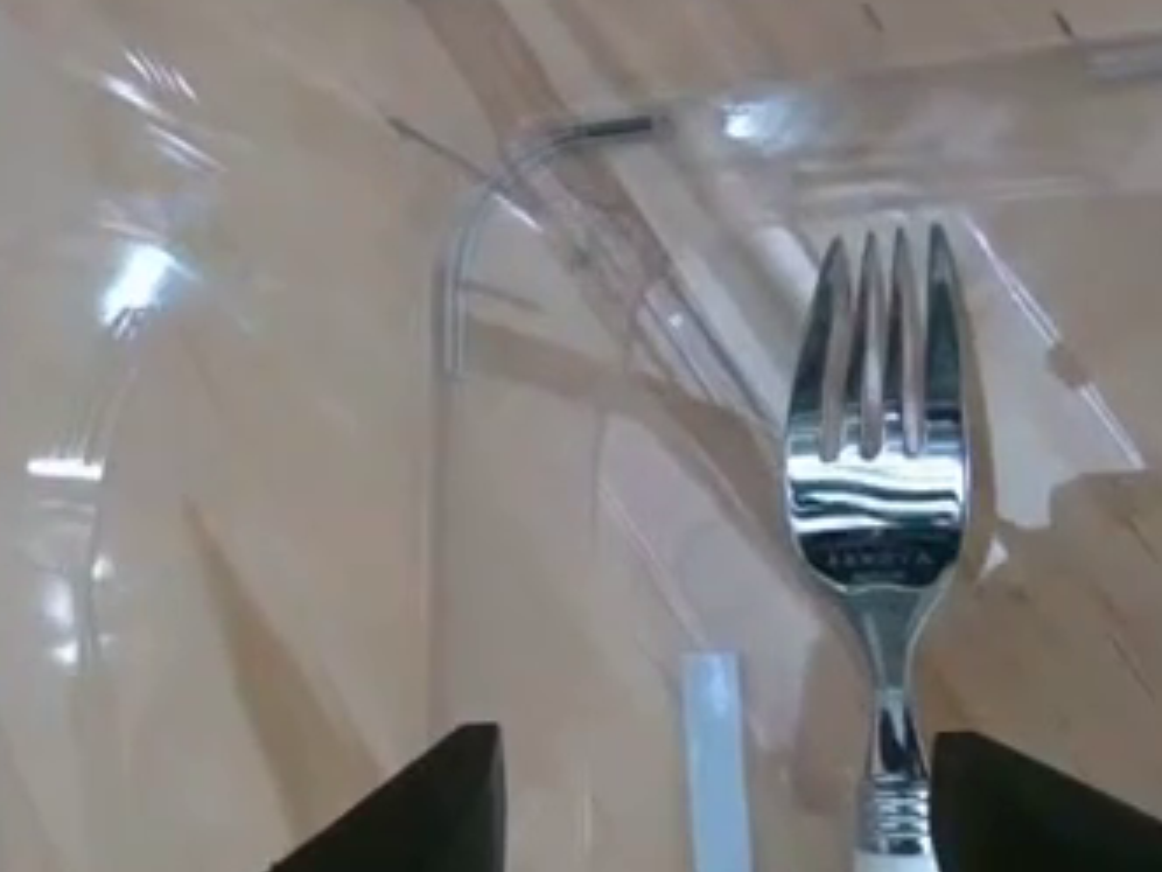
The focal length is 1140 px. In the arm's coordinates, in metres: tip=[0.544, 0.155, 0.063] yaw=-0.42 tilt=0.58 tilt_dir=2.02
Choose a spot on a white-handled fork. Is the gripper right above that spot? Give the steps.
White-handled fork: pixel (894, 698)
Spot straight below the gripper: (893, 710)
Offset right in the image ≈ 0.001 m
Offset up in the image ≈ 0.001 m
Image right, in the arm's axes = (cos(yaw), sin(yaw)) = (cos(-0.42), sin(-0.42)) = (0.913, -0.408)
Image up, in the arm's axes = (-sin(yaw), cos(yaw)) = (0.408, 0.913)
Move = offset right * image right + offset up * image up = 0.001 * (0.913, -0.408) + 0.001 * (0.408, 0.913) = (0.001, 0.001) m
Goal = tip + move = (0.544, 0.155) + (0.001, 0.001) = (0.545, 0.156) m
Distance to move = sqrt(0.001^2 + 0.001^2) = 0.001 m
Lined up (within 0.02 m)? 0.001 < 0.02, so yes
